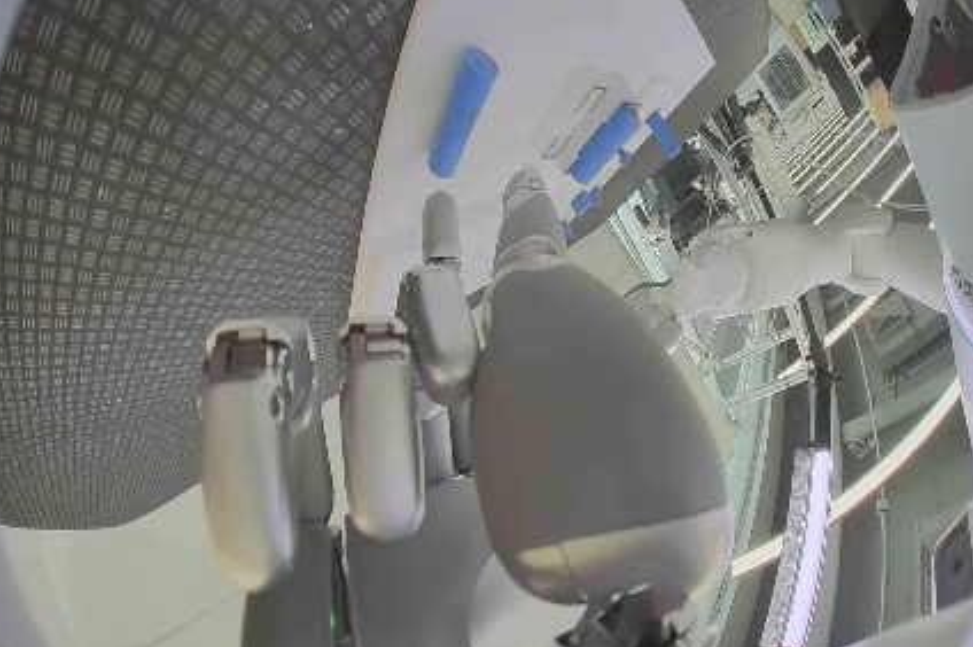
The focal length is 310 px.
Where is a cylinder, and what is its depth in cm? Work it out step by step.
Pixel: (464, 111)
Endpoints: (440, 178), (483, 52)
Apparent size = √((483 − 440)² + (178 − 52)²) = 133 px
True size ≈ 5.0 cm
Distance from the camera = focal length × true size ÷ apparent size = 310 × 5.0 ÷ 133 = 11.7 cm
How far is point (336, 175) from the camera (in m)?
0.12
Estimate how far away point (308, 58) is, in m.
0.07
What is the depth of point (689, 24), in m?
0.18
